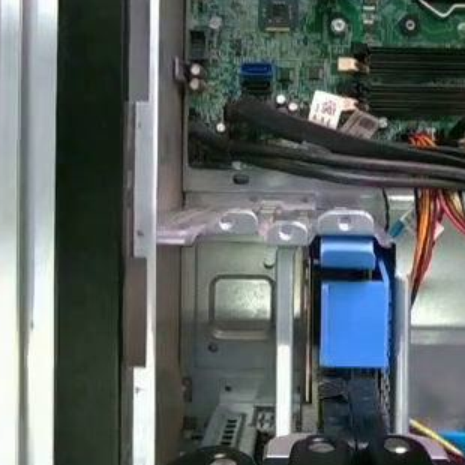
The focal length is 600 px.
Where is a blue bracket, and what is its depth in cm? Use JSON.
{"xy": [357, 305], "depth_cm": 18.3}
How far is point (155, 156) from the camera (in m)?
0.17
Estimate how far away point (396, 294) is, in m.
0.19
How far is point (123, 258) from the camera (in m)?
0.17
